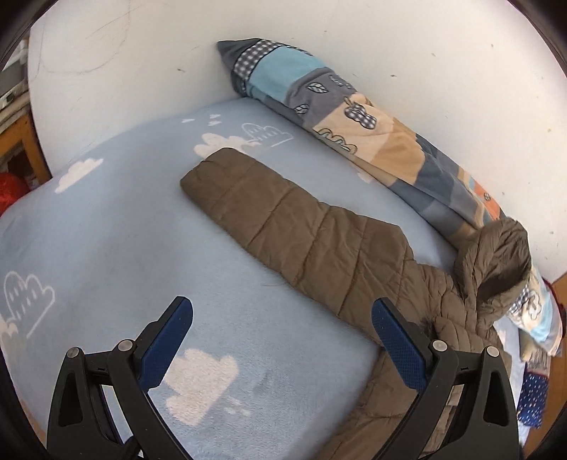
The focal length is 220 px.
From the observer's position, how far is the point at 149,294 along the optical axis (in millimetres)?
226

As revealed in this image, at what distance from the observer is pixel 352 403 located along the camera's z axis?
0.204 meters

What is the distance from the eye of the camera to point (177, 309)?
90 millimetres

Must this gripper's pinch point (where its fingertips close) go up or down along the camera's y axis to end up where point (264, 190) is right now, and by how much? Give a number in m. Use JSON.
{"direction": "up", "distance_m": 0.106}

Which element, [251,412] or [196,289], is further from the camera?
[196,289]

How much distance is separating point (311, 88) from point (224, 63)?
27.7 cm

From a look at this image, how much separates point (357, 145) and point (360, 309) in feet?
1.359

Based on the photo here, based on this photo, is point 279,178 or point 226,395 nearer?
point 226,395

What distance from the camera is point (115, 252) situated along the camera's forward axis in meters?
0.238

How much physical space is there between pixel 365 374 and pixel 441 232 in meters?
0.463

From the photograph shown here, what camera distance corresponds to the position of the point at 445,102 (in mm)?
603

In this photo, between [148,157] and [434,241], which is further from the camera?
[434,241]

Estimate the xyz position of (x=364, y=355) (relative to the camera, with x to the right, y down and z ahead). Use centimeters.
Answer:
(11.3, 16.1, 24.9)

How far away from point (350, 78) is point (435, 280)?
93.4cm

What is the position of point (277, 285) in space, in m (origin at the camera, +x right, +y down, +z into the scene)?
(-0.004, 0.065, 0.283)

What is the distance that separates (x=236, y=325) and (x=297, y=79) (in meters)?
0.540

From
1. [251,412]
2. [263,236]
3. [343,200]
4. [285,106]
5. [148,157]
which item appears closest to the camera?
[251,412]

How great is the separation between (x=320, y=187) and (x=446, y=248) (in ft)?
1.292

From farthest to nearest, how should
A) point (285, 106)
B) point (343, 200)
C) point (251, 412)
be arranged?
point (285, 106)
point (343, 200)
point (251, 412)

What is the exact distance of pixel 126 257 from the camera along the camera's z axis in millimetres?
241

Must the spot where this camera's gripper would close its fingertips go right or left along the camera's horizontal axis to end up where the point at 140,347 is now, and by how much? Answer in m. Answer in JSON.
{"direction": "left", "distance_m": 0.052}

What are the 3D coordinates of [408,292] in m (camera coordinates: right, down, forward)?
(0.184, 0.080, 0.270)

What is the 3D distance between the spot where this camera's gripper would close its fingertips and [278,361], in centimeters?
14.6

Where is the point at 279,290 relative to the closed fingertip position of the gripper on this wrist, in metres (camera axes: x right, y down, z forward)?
(-0.001, 0.036, 0.149)

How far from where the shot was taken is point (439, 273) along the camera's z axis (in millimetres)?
363

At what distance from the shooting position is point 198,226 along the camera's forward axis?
298 millimetres

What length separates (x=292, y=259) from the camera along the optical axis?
28.5 cm
